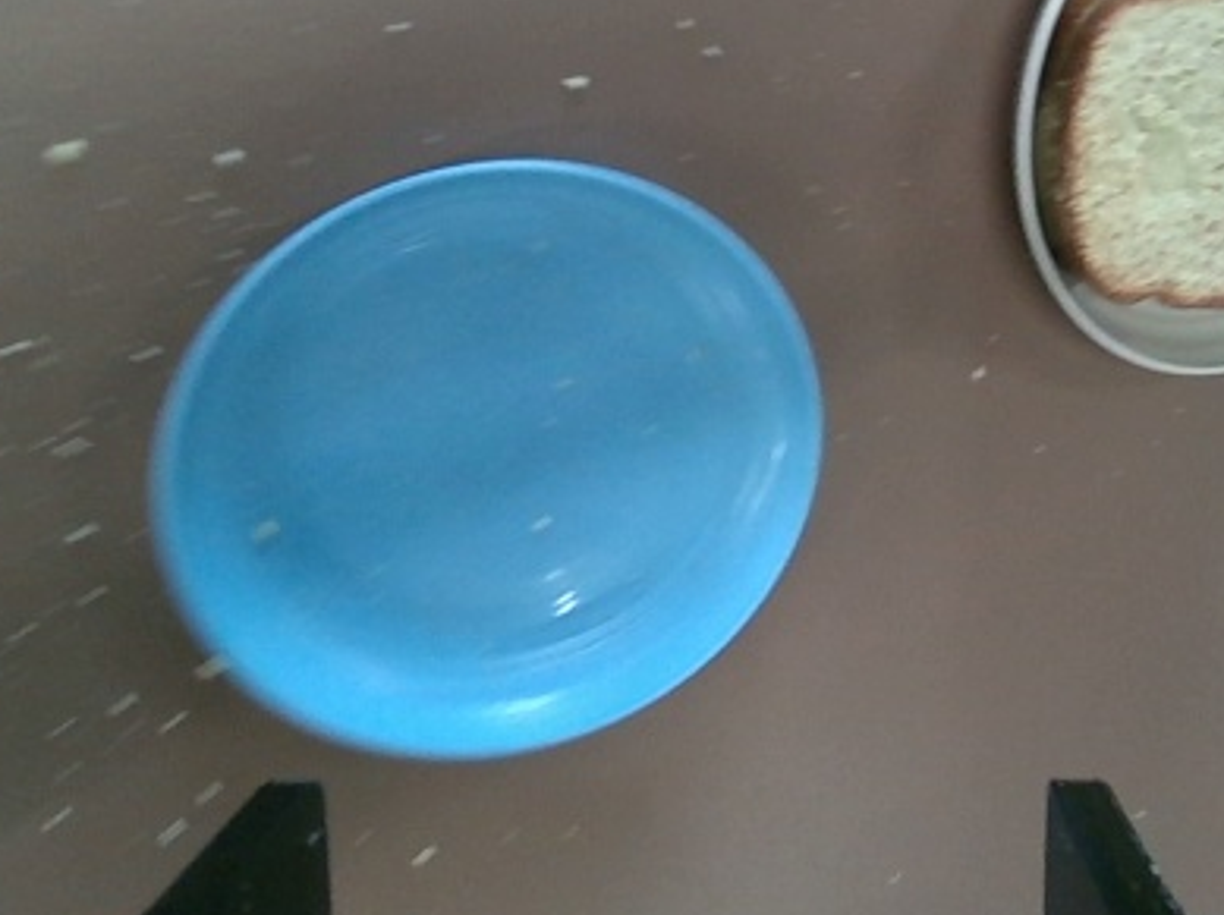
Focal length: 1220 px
**Question:** To pick up the blue plate seen at (489,441), how wide is it across?
1: 38.1 cm
2: 72.4 cm
3: 20.0 cm
4: 10.5 cm
**Answer:** 3

**Question:** Depth estimate for the blue plate seen at (489,441), please.
1: 62.9 cm
2: 38.4 cm
**Answer:** 2

